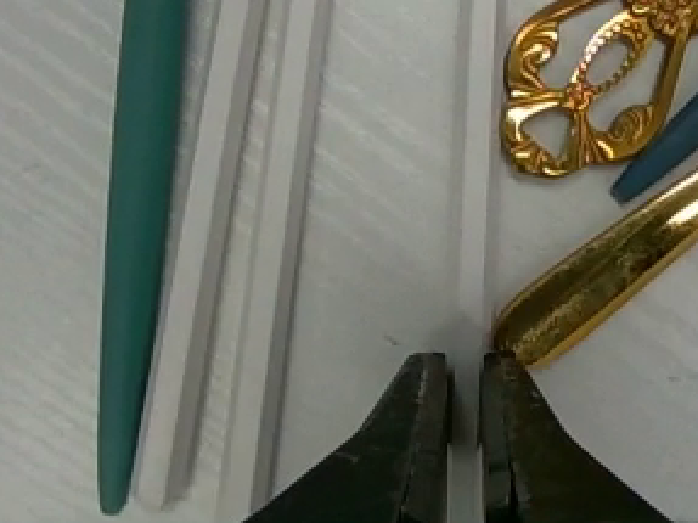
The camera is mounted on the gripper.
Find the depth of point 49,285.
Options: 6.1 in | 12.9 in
6.1 in
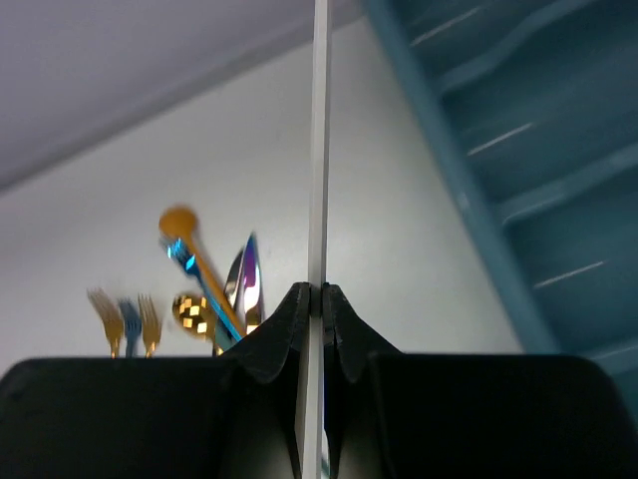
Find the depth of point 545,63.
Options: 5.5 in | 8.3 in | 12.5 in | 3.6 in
12.5 in
